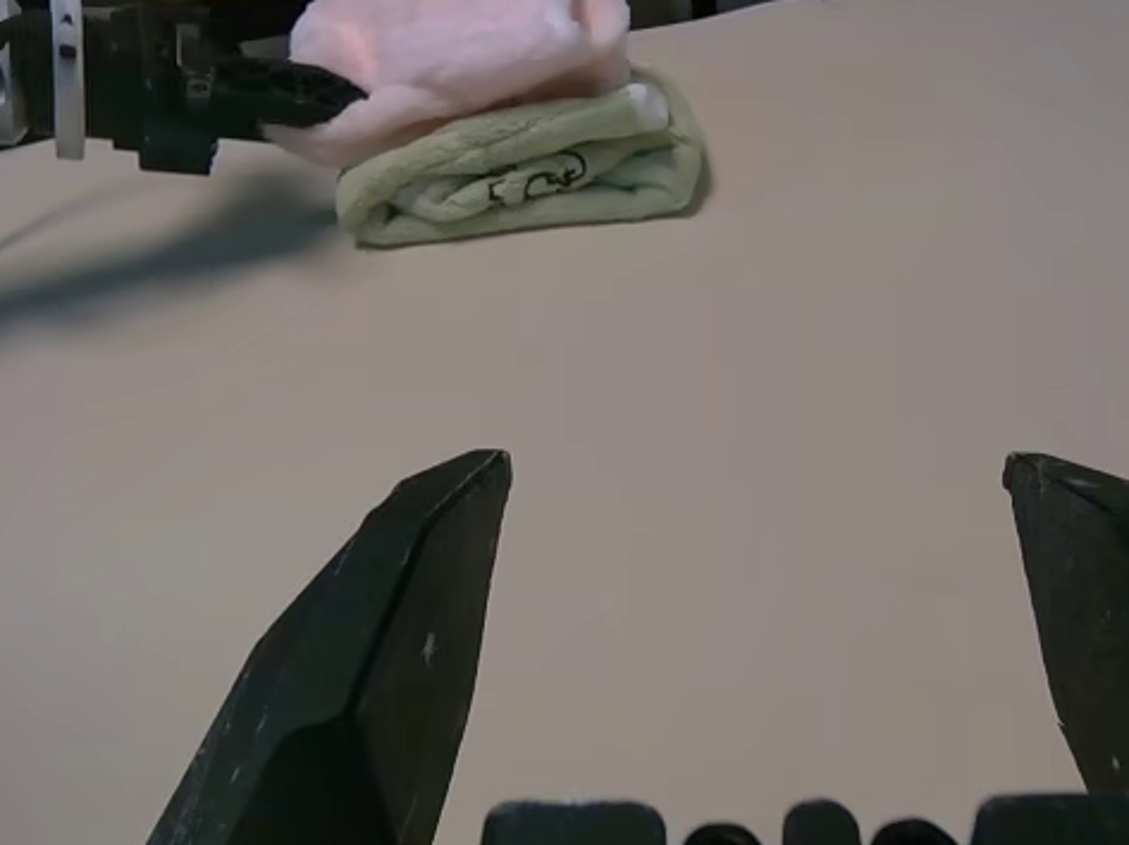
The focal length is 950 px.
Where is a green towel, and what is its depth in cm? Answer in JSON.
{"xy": [607, 158], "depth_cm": 49.7}
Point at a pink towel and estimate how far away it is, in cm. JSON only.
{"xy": [447, 39], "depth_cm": 48.6}
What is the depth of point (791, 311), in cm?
40.7
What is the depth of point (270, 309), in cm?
43.5
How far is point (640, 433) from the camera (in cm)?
33.9
